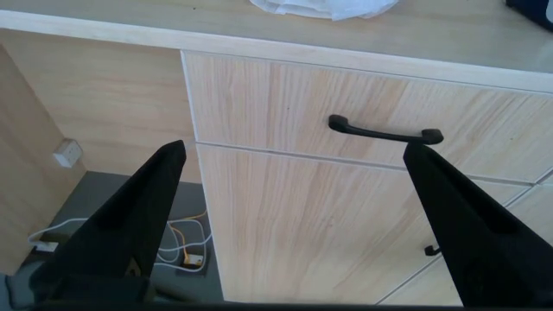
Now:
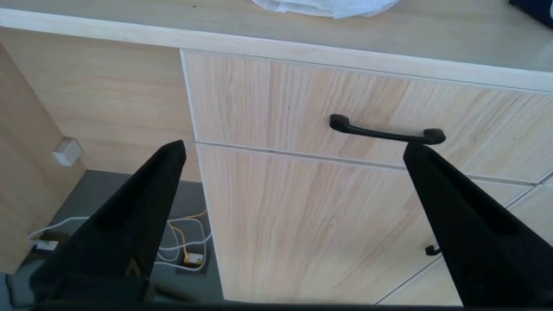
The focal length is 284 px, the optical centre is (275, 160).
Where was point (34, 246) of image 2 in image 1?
[34, 247]
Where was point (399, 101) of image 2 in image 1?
[397, 102]
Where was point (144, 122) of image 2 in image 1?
[144, 123]
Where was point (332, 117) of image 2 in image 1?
[331, 117]
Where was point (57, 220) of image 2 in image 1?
[57, 221]
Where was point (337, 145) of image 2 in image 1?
[336, 145]
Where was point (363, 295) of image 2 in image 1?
[363, 296]
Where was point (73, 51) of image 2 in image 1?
[73, 52]
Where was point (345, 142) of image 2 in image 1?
[344, 143]
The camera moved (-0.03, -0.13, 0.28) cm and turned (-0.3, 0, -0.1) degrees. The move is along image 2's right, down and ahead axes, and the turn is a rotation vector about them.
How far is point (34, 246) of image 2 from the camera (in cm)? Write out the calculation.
Match in image 1: (34, 247)
Lens distortion: small
Without the rotation = (34, 247) rotated by (0.3, 0, 0.1) degrees = (34, 245)
Parallax in y = 245 - 246 = -1 px, too small to triangulate
Estimated depth ≈ 110.2 cm
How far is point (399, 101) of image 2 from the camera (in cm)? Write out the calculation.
Match in image 1: (397, 102)
Lens distortion: small
Without the rotation = (397, 102) rotated by (0.3, 0, 0.1) degrees = (397, 101)
Parallax in x = 397 - 399 = -2 px, too small to triangulate
Estimated depth ≈ 30.9 cm
